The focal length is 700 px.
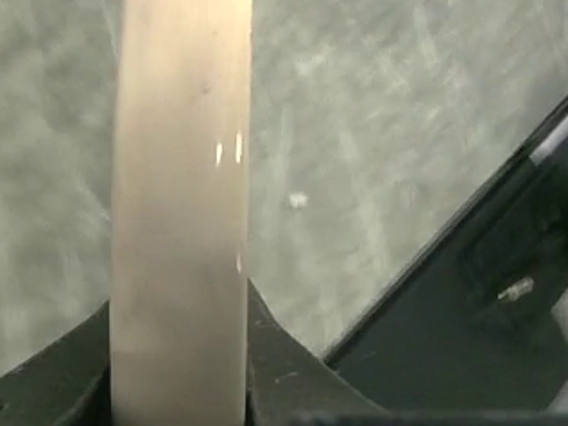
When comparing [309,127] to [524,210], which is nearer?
[309,127]

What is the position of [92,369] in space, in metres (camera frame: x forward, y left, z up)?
(0.087, 0.024, -0.020)

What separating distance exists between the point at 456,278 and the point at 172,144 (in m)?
0.38

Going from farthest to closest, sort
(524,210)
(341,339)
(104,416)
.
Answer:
(524,210) → (341,339) → (104,416)

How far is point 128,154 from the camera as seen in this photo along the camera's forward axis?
79 millimetres

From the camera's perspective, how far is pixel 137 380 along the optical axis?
0.08m

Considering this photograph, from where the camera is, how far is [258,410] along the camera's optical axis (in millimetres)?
75

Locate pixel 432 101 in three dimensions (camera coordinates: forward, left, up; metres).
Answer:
(0.461, -0.095, 0.073)

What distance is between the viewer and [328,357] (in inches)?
14.98

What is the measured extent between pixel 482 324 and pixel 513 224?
2.78 inches

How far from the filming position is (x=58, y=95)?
32.6 cm

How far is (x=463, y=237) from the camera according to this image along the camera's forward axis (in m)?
0.45

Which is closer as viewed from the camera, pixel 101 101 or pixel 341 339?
pixel 101 101

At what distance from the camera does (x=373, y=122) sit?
43.0 centimetres

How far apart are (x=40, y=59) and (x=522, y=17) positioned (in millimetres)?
365

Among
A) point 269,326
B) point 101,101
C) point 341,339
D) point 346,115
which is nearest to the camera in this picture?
point 269,326

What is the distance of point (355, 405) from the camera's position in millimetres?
82

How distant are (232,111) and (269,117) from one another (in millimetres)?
313

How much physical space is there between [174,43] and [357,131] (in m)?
0.35

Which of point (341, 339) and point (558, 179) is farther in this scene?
point (558, 179)

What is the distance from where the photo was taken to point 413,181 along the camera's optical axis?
17.22 inches

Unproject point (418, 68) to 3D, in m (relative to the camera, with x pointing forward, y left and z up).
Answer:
(0.460, -0.086, 0.094)
